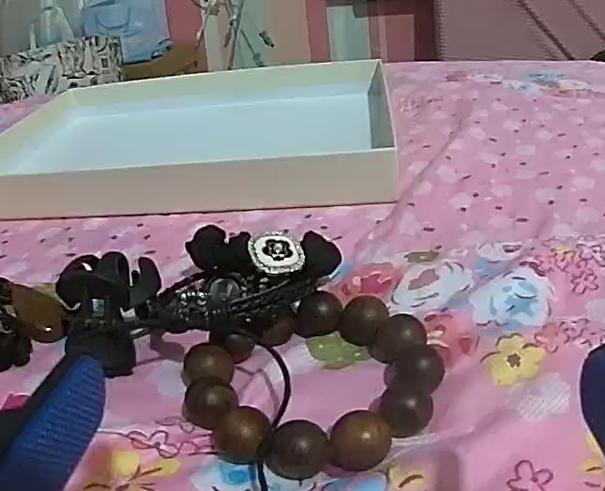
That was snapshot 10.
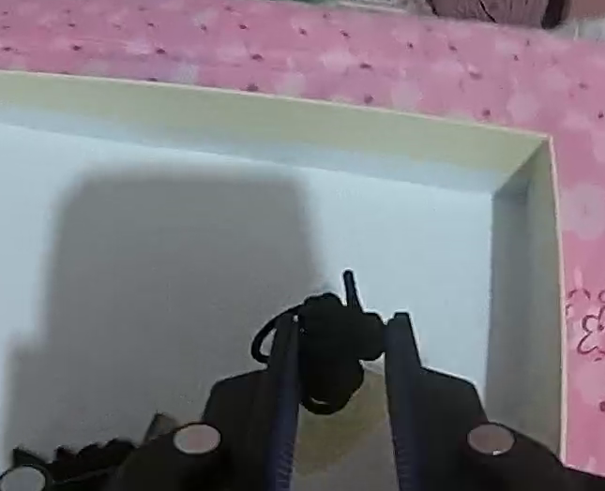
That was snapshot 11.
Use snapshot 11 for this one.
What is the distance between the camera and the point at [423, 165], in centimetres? Roughly 21.0 centimetres from the viewpoint.
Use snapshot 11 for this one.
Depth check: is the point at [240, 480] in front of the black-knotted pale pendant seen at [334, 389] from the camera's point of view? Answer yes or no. Yes.
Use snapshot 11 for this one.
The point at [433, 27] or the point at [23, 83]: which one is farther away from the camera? The point at [433, 27] sits farther back.
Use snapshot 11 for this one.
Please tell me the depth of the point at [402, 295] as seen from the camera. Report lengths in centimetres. Depth: 19.2 centimetres.
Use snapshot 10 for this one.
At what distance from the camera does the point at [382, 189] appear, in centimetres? 33.8 centimetres.
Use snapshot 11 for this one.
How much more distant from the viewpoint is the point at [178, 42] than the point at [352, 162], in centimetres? It's 5.9 centimetres deeper.
